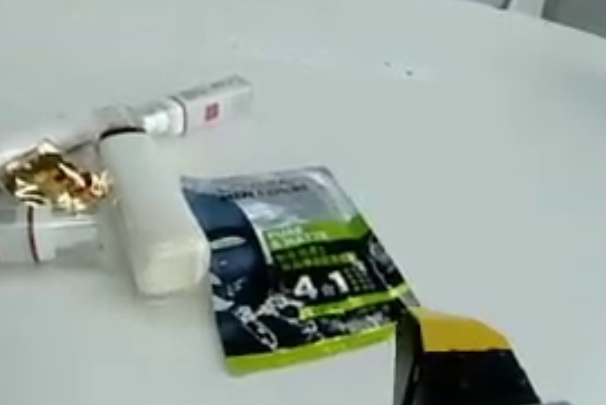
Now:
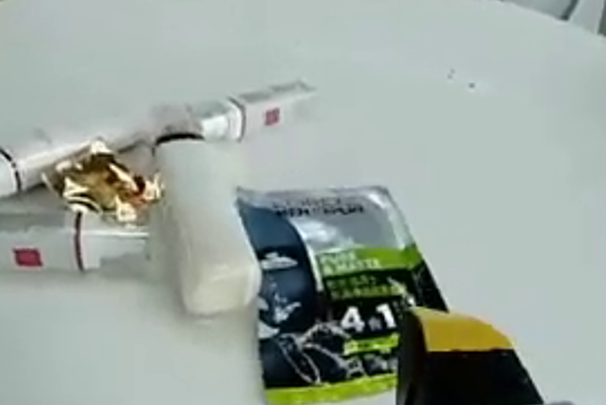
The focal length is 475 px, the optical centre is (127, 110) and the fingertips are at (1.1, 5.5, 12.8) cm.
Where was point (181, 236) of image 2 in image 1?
[130, 225]
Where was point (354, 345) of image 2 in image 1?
[309, 311]
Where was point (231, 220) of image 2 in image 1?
[178, 206]
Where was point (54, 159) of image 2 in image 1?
[4, 161]
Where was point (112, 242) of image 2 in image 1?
[65, 233]
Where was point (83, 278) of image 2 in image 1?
[39, 270]
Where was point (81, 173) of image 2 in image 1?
[30, 172]
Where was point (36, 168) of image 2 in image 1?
out of view
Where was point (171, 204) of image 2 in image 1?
[119, 197]
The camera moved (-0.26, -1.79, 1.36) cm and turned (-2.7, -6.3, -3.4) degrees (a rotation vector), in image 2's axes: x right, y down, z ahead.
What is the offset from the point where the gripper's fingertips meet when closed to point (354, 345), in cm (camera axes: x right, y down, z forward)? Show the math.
Same point in image 1: (309, 311)
Lens distortion: too large to triangulate
Depth ≈ 20.6 cm
Right of the camera ≈ 11.9 cm
Down from the camera ≈ 12.3 cm
From the fingertips = (right, down, depth) − fingertips = (11.9, 12.3, 20.6) − (1.1, 5.5, 12.8) = (10.8, 6.8, 7.8) cm
Between the fingers? no
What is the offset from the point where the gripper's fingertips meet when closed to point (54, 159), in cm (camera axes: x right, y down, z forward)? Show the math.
Same point in image 1: (4, 161)
Lens distortion: small
Corrected for the turn = (4, 161) rotated by (2.7, 6.3, 3.4) degrees = (57, 132)
Parallax in y = 132 − 159 = -27 px
Pixels from centre = 132 − 110 = 22 px
Depth = (focal length × move down − pixels from centre × move ahead) ÷ parallax = (475 × (-1.79) − 22 × 1.36) ÷ (-27) = (-850.25 − 29.92) ÷ (-27) = -880.17 ÷ (-27) = 32.6 cm
Right of the camera = (x − centre x) × depth ÷ focal length = (54 − 127) × 32.6 ÷ 475 = -5.0 cm
Down from the camera = (y − centre y) × depth ÷ focal length = (159 − 110) × 32.6 ÷ 475 = 3.4 cm
From the fingertips = (right, down, depth) − fingertips = (-5.0, 3.4, 32.6) − (1.1, 5.5, 12.8) = (-6.1, -2.1, 19.8) cm
Between the fingers? no
